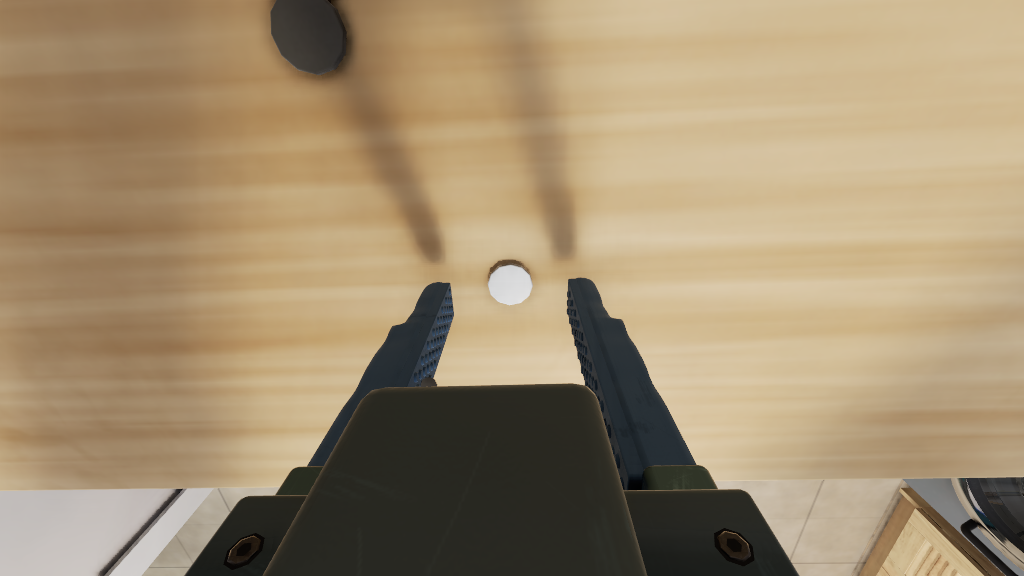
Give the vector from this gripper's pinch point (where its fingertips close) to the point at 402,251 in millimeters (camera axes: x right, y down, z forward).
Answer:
(-51, -22, 12)

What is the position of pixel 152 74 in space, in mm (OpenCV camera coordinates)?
(-145, -86, 152)

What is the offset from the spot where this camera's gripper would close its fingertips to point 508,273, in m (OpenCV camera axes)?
(-0.001, -0.011, 0.013)

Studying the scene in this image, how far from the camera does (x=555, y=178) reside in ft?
0.545

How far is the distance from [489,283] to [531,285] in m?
0.020

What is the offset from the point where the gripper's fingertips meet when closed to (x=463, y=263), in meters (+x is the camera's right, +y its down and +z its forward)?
(-0.022, -0.016, 0.014)

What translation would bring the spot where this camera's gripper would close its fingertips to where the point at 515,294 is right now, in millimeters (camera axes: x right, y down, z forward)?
(3, -1, 17)

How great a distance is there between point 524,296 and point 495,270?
0.064ft

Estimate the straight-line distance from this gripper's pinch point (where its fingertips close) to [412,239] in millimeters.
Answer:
54

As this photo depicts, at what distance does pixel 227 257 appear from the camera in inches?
7.24

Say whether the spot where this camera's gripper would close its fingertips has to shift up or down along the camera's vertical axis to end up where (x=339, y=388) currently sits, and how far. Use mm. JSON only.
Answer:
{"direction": "down", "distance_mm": 53}

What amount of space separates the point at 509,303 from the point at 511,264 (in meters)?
0.021

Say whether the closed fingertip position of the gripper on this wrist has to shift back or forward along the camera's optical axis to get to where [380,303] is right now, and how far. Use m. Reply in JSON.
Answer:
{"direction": "forward", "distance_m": 0.024}

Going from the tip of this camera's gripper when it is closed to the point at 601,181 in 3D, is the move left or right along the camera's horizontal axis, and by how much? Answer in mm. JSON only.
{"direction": "right", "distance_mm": 40}

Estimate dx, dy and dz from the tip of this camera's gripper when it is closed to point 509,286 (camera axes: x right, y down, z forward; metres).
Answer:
(0.000, -0.005, 0.016)

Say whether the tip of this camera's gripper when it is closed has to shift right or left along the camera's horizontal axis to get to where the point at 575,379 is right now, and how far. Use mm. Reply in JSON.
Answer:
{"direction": "right", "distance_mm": 36}

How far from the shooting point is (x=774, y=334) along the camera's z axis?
0.642ft

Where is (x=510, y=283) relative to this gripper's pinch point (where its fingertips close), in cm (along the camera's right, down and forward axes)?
(0.0, -0.6, 1.5)

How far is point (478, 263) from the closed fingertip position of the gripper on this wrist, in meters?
0.026

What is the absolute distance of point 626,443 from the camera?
0.081 metres
